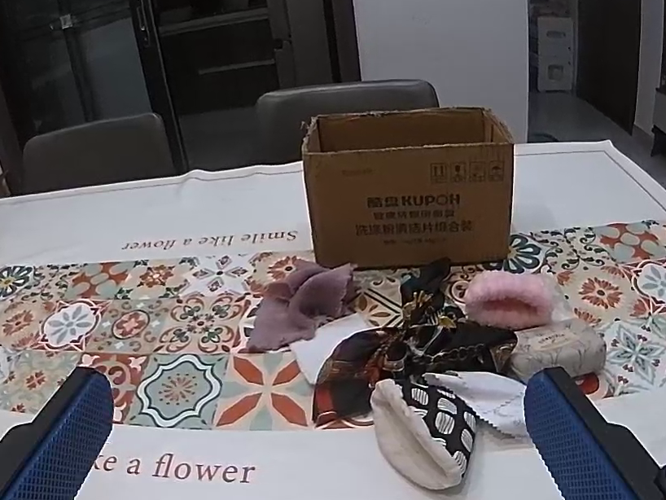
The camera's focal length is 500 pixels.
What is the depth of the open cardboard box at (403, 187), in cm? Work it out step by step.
Real size ≈ 23.1 cm
Edge pixels: (305, 190), (515, 184)
Apparent size = √((515 - 305)² + (190 - 184)²) = 210 px
Distance from the camera = focal length × real size / apparent size = 500 × 23.1 / 210 = 55.0 cm
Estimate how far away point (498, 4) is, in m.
1.47
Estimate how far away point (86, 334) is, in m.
0.55
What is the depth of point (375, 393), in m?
0.40
